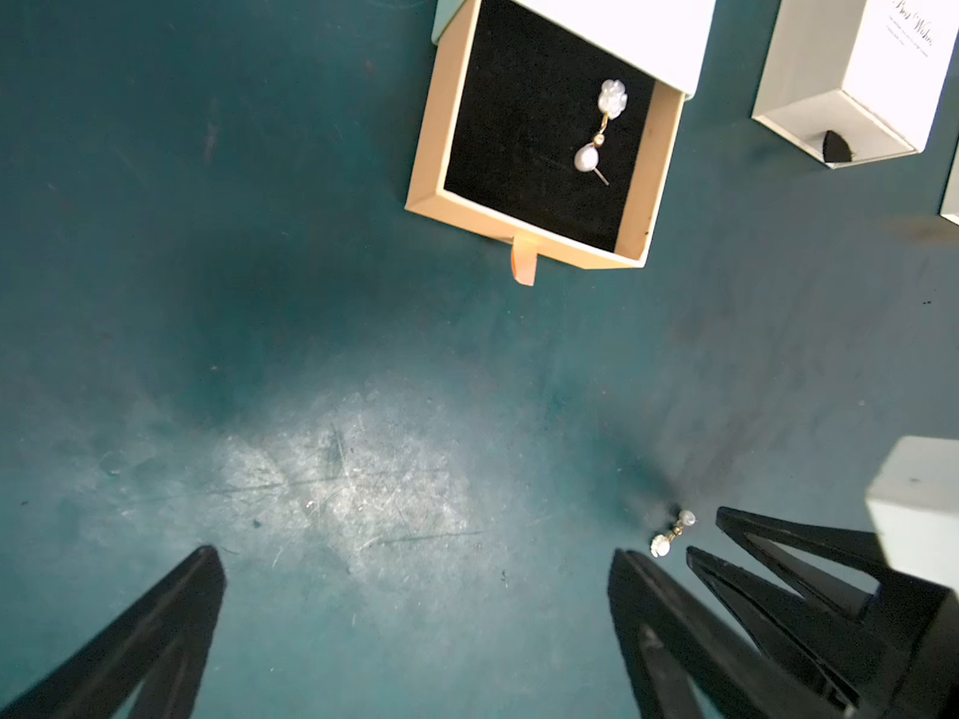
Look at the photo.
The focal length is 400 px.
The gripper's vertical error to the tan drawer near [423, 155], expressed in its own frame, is 3.2 in up.
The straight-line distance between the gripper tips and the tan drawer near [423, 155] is 4.8 in.
